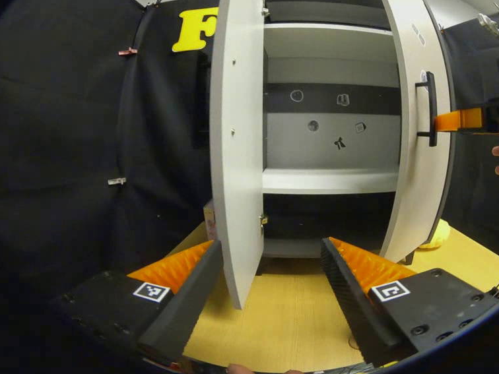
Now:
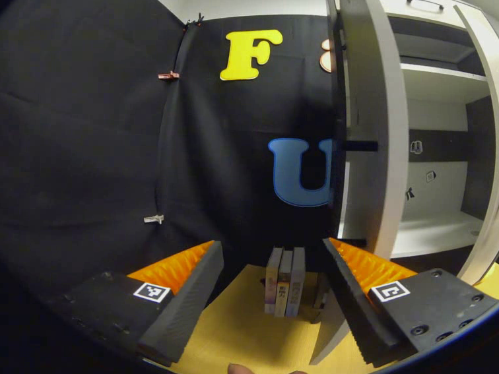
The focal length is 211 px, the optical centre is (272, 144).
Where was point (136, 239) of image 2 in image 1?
[102, 200]
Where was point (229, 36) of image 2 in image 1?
[182, 14]
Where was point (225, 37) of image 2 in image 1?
[178, 16]
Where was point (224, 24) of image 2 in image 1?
[178, 4]
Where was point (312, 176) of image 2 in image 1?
hidden
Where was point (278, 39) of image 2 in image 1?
hidden
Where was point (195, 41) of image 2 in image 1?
[152, 21]
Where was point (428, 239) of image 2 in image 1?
[359, 182]
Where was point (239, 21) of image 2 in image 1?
[192, 1]
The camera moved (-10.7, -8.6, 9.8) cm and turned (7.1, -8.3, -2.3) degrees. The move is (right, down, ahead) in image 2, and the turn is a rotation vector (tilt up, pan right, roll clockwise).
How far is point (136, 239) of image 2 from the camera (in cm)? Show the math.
Match in image 1: (102, 200)
Lens distortion: too large to triangulate
Depth ~ 57.8 cm
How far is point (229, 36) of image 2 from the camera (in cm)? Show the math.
Match in image 1: (182, 14)
Lens distortion: too large to triangulate
Depth ~ 95.1 cm
